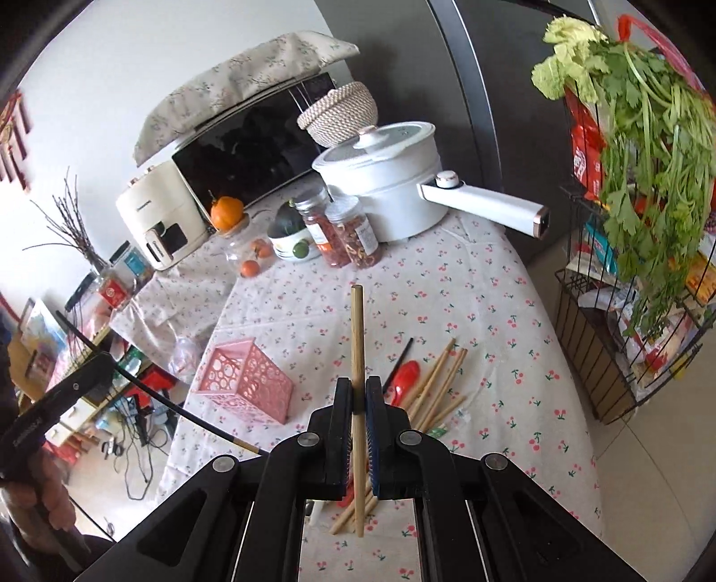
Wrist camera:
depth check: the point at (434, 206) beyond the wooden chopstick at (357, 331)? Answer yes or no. Yes
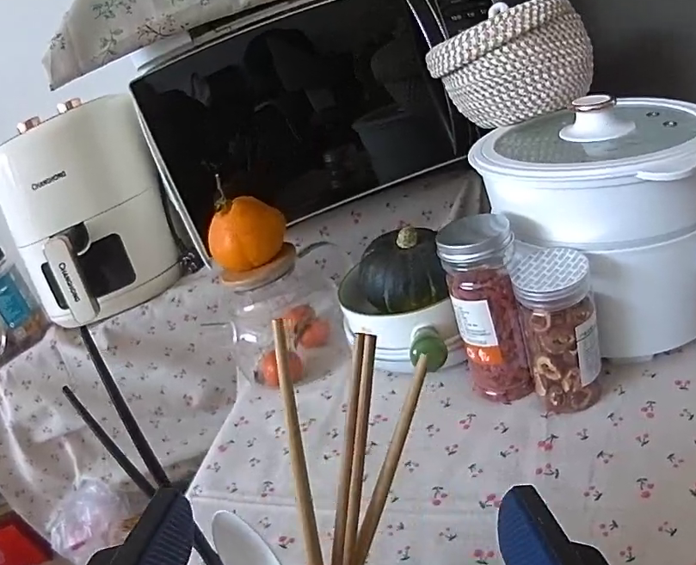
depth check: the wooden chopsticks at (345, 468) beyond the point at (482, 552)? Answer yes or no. No
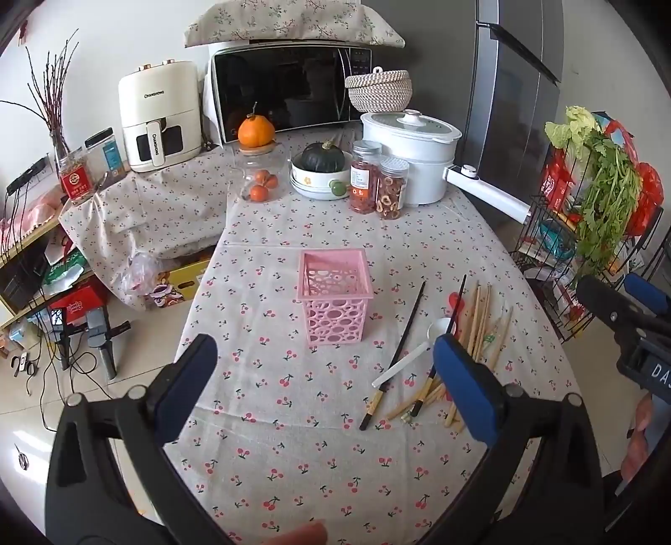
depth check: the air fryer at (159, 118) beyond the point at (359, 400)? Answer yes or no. Yes
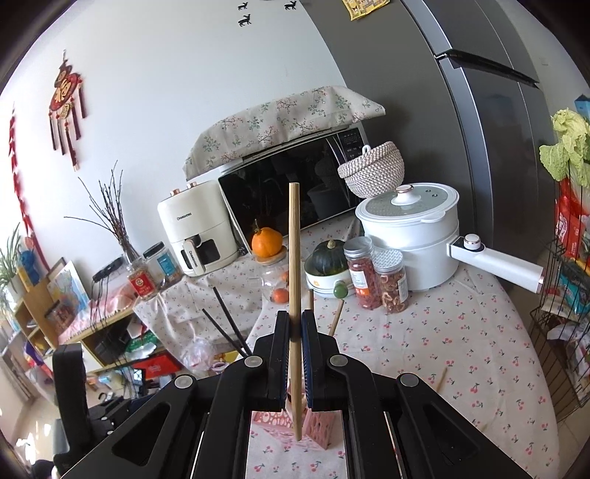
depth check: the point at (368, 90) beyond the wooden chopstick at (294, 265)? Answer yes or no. Yes
